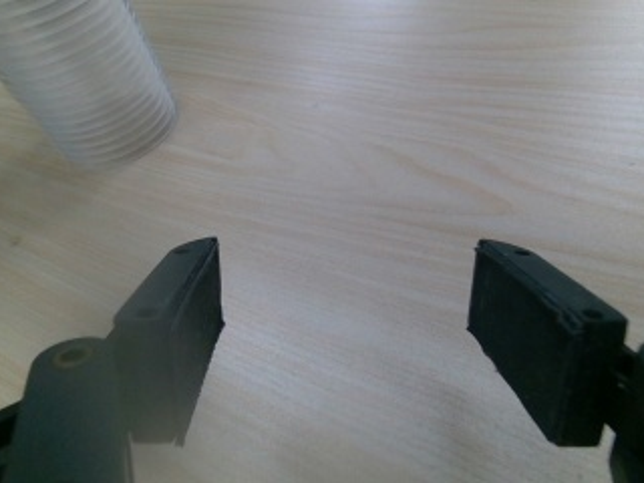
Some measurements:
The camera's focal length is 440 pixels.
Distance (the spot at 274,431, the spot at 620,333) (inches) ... 4.0
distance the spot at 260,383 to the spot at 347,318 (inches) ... 1.4
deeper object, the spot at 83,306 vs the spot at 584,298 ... spot at 83,306
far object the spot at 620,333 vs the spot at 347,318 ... spot at 347,318
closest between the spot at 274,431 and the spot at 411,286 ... spot at 274,431
